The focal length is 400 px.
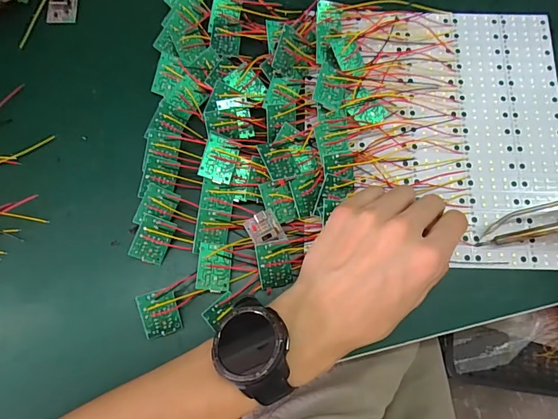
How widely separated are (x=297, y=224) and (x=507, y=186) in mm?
182

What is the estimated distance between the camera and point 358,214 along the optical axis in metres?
0.261

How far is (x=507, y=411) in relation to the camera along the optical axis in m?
0.969

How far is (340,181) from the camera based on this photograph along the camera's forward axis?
1.025 feet

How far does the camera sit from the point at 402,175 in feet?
1.100

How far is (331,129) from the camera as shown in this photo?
1.082ft

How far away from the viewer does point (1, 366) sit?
295 millimetres

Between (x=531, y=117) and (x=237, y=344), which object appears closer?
(x=237, y=344)

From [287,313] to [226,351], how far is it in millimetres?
45

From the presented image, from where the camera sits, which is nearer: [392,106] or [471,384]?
[392,106]

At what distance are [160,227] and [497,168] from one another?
0.286 m

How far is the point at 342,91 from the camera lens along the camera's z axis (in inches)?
13.06

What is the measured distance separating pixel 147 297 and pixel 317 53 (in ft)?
0.810

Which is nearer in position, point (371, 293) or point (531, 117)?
point (371, 293)

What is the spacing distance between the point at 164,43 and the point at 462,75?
0.269m

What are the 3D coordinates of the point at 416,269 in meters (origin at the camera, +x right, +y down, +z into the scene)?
(0.083, 0.036, 0.239)

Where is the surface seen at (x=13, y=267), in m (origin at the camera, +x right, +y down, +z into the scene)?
(-0.211, 0.046, 0.313)

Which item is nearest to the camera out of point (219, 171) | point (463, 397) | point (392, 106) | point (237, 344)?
point (237, 344)

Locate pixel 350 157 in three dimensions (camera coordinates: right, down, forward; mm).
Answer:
(57, -42, 318)

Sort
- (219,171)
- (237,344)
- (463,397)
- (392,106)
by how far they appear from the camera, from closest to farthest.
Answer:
(237,344) < (219,171) < (392,106) < (463,397)

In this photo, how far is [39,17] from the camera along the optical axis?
36.5 cm

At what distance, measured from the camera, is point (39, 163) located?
0.336 metres

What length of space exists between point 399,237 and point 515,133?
189 mm
